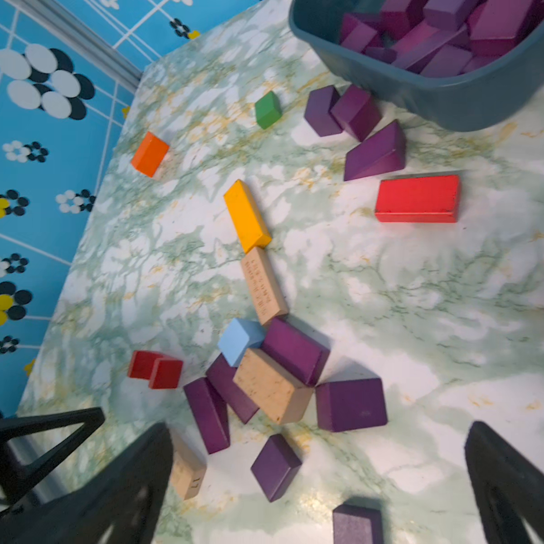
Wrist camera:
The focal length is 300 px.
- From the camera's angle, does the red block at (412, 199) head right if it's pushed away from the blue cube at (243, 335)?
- Yes.
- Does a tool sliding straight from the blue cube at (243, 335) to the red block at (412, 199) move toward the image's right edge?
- Yes.
